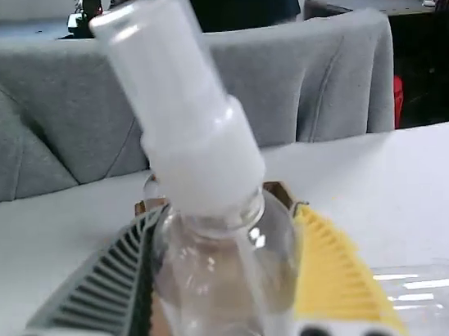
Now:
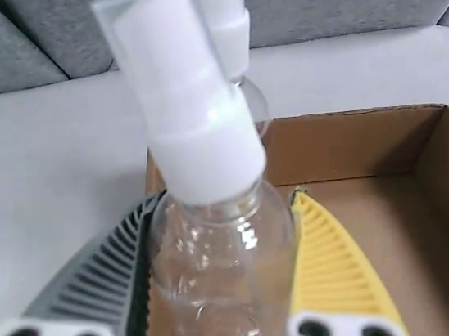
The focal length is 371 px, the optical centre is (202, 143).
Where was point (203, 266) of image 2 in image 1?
moved
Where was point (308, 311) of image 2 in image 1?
on the gripper
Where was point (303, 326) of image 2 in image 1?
on the gripper
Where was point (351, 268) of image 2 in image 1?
on the gripper
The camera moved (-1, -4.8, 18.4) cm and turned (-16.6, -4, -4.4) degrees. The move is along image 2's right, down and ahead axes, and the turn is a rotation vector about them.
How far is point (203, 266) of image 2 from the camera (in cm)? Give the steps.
Same point in image 1: it moved, so can't triangulate
Depth ≈ 8.8 cm
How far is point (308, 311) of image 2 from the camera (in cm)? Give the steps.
Same point in image 1: it moves with the camera, so can't triangulate
Depth ≈ 7.5 cm
